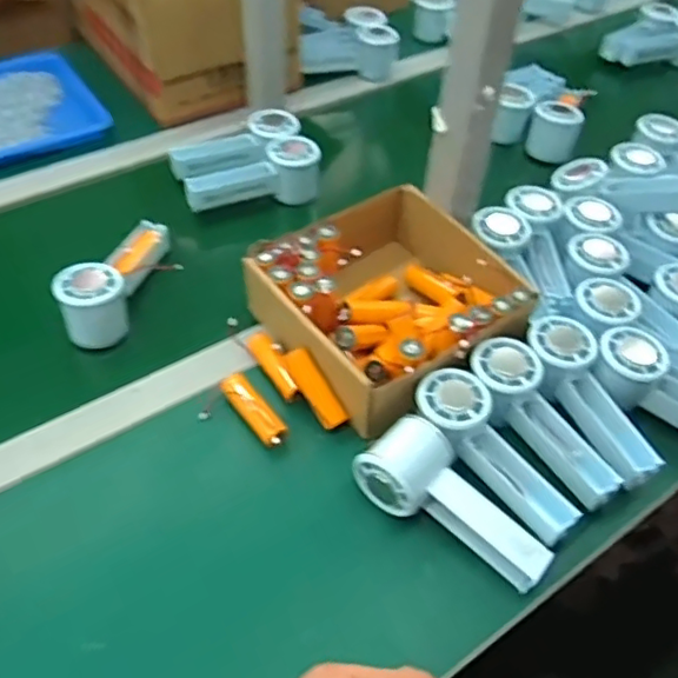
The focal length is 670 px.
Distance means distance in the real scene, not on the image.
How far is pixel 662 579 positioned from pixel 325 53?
43.35 inches

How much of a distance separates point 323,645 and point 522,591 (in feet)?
0.489

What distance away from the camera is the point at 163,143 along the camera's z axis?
30.94 inches

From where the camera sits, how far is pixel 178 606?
498mm

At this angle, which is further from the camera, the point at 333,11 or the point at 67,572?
the point at 333,11

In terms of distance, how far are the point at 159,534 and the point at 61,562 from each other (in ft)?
0.236

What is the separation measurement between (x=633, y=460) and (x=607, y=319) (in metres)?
0.128

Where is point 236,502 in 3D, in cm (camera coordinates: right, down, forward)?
(-8.3, 13.1, 53.8)

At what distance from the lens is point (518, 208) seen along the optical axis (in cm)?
71.2

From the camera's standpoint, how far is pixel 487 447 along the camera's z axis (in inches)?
20.47

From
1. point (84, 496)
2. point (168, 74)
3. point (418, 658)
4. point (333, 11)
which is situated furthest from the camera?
point (333, 11)

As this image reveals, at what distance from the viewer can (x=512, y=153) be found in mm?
904

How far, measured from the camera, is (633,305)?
23.82 inches

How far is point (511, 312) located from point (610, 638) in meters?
0.981

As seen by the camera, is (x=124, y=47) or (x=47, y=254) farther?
(x=47, y=254)

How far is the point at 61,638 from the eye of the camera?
1.558ft

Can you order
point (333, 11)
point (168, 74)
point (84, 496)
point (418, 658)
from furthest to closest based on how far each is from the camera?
1. point (333, 11)
2. point (168, 74)
3. point (84, 496)
4. point (418, 658)

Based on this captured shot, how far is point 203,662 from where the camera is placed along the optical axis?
48.0cm

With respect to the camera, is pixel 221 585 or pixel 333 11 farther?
pixel 333 11

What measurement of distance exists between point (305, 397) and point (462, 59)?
12.13 inches

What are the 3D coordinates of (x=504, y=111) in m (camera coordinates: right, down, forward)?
(0.215, -0.297, 0.871)

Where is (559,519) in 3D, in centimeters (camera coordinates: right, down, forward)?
(16.3, 13.3, 49.3)

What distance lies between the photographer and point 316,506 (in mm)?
530
